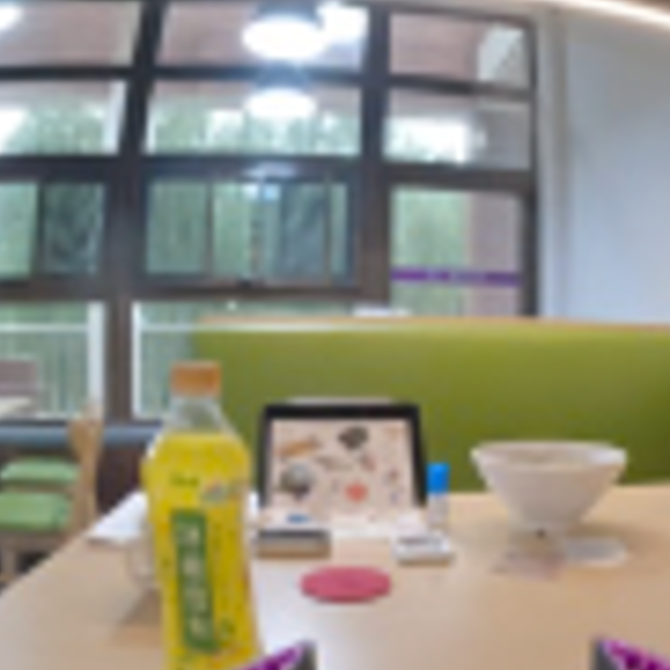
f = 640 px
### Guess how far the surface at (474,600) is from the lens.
0.55 metres

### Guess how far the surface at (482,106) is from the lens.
3.47 metres

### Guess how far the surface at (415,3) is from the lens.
3.34 metres

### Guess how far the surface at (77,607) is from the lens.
0.52 metres

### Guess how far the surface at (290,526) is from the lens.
0.78 metres

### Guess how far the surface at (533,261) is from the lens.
3.45 metres

